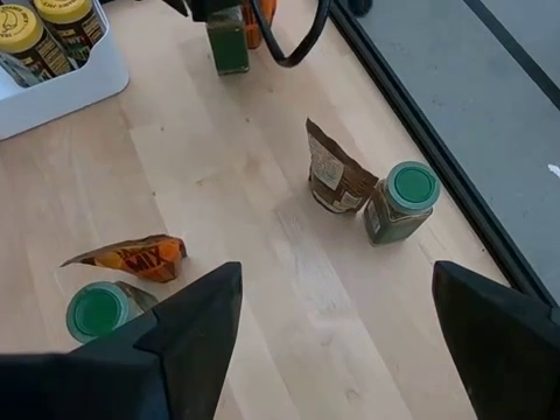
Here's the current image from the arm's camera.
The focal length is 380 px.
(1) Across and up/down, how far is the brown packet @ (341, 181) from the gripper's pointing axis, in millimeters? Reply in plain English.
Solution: The sideways and vertical offset from the gripper's axis to the brown packet @ (341, 181) is 28 millimeters right and 45 millimeters down.
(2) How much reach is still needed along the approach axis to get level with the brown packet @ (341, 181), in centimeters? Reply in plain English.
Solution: Along the tool axis, the brown packet @ (341, 181) sits beyond the tool tip by 25.1 centimeters.
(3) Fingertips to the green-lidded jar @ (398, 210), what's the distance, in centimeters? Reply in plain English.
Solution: The gap between the jaw tips and the green-lidded jar @ (398, 210) is about 22.1 centimeters.
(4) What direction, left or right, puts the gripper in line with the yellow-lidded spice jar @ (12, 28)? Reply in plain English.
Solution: From the hand's current position, the yellow-lidded spice jar @ (12, 28) is to the left.
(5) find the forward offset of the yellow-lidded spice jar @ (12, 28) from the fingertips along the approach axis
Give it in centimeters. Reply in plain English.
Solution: Measured along the approach axis, the fingertips are short of the yellow-lidded spice jar @ (12, 28) by 29.4 centimeters.
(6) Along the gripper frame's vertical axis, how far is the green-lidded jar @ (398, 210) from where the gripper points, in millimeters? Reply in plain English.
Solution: The TCP, moving up or down in the tool frame to center on the green-lidded jar @ (398, 210), needs to go 56 millimeters down.
